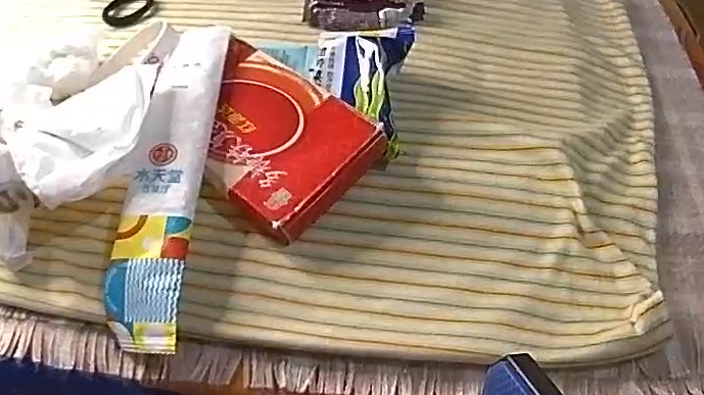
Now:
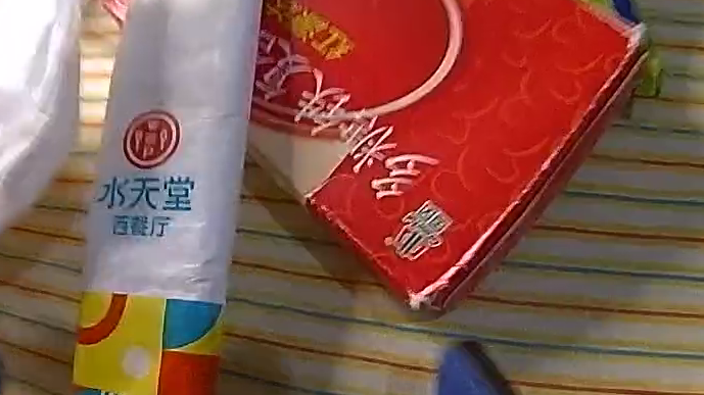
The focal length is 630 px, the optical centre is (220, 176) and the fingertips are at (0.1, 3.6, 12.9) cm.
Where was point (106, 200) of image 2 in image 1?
[138, 178]
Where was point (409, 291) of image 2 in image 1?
[272, 221]
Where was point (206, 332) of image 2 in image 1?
[184, 229]
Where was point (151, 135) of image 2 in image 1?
[163, 152]
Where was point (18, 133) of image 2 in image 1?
[117, 149]
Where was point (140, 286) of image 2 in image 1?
[154, 211]
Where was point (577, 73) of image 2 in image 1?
[350, 142]
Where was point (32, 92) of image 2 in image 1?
[126, 133]
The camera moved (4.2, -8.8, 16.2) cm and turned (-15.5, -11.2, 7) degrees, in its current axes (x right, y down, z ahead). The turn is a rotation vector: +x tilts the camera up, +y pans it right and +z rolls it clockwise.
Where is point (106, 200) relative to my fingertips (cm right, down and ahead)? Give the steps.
Match in image 1: (138, 178)
Lens distortion: small
With the camera's turn undone = (138, 178) rotated by (15.5, 11.2, -7) degrees = (252, 7)
Shift in y = 7 − 200 = -193 px
Pixels from centre = 7 − 176 = -169 px
Depth = (focal length × move down − pixels from centre × move ahead) ÷ shift = (630 × (-8.8) − (-169) × 16.2) ÷ (-193) = (-5544 − (-2737.8)) ÷ (-193) = -2806.2 ÷ (-193) = 14.5 cm
Right of the camera = (x − centre x) × depth ÷ focal length = (106 − 220) × 14.5 ÷ 630 = -2.6 cm
Down from the camera = (y − centre y) × depth ÷ focal length = (200 − 176) × 14.5 ÷ 630 = 0.6 cm
From the fingertips = (right, down, depth) − fingertips = (-2.6, 0.6, 14.5) − (0.1, 3.6, 12.9) = (-2.7, -3.0, 1.6) cm
If I closed now, would that point be between the fingertips? no
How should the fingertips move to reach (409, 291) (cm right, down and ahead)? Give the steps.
Match in image 1: (272, 221)
Lens distortion: small
With the camera's turn undone = (272, 221) rotated by (15.5, 11.2, -7) degrees = (397, 32)
Shift in y = 32 − 291 = -259 px
Pixels from centre = 32 − 176 = -144 px
Depth = (focal length × move down − pixels from centre × move ahead) ÷ shift = (630 × (-8.8) − (-144) × 16.2) ÷ (-259) = (-5544 − (-2332.8)) ÷ (-259) = -3211.2 ÷ (-259) = 12.4 cm
Right of the camera ≈ 3.9 cm
Down from the camera ≈ 2.4 cm
From the fingertips = (right, down, depth) − fingertips = (3.9, 2.4, 12.4) − (0.1, 3.6, 12.9) = (3.8, -1.2, -0.5) cm
If I closed now, would that point be between the fingertips? maybe
